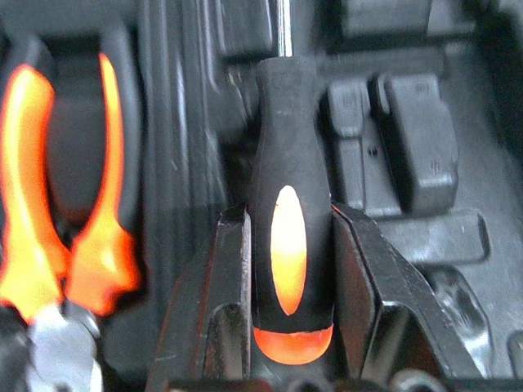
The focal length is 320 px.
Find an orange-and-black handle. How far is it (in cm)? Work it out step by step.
Location: (289, 200)
Edges: (284, 57), (295, 363)
Size in the image = √((295 − 284)² + (363 − 57)²) = 306 px
Real size ≈ 8.0 cm
Depth = focal length × real size / size in the image = 320 × 8.0 / 306 = 8.4 cm
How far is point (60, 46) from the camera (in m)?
0.122
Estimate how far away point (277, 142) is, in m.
0.083
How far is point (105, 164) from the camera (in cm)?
11.1
